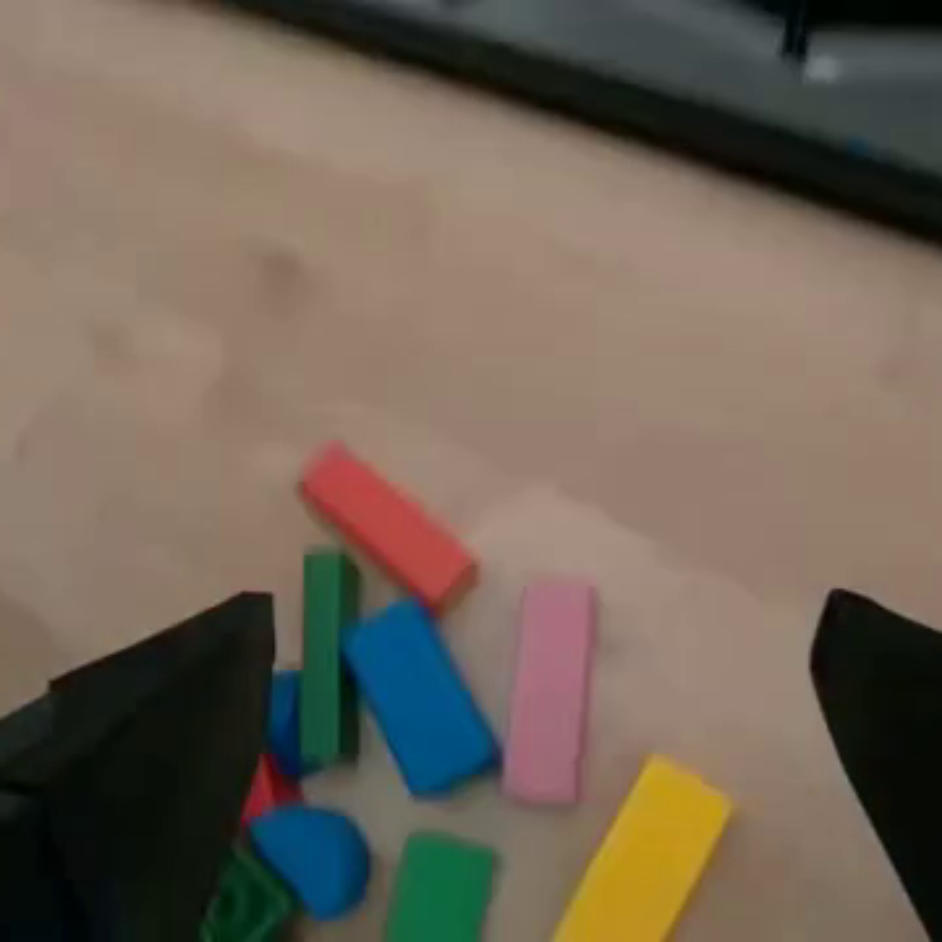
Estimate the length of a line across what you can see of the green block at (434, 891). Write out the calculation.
Real size ≈ 3.0 cm
Opposite edges: (395, 883), (487, 902)
Size in the image = √((487 - 395)² + (902 - 883)²) = 94 px
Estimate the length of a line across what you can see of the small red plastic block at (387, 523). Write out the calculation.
Real size ≈ 2.5 cm
Opposite edges: (364, 551), (409, 499)
Size in the image = √((409 - 364)² + (551 - 499)²) = 69 px
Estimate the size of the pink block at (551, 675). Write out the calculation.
Real size ≈ 7.5 cm
Opposite edges: (538, 802), (561, 579)
Size in the image = √((561 - 538)² + (802 - 579)²) = 224 px
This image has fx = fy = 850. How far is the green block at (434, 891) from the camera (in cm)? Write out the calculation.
Distance from the camera = focal length · real size / size in the image = 850 · 3.0 / 94 = 27.1 cm
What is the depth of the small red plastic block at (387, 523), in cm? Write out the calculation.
Distance from the camera = focal length · real size / size in the image = 850 · 2.5 / 69 = 30.8 cm
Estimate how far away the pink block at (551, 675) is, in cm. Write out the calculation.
Distance from the camera = focal length · real size / size in the image = 850 · 7.5 / 224 = 28.5 cm
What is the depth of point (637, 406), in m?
0.332
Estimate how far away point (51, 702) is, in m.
0.072
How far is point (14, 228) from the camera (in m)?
0.419
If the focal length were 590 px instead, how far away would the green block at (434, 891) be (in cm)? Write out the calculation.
Distance from the camera = focal length · real size / size in the image = 590 · 3.0 / 94 = 18.8 cm
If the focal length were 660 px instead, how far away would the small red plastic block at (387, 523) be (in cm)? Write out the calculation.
Distance from the camera = focal length · real size / size in the image = 660 · 2.5 / 69 = 23.9 cm
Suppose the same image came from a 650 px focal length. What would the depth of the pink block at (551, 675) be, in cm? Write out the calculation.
Distance from the camera = focal length · real size / size in the image = 650 · 7.5 / 224 = 21.8 cm
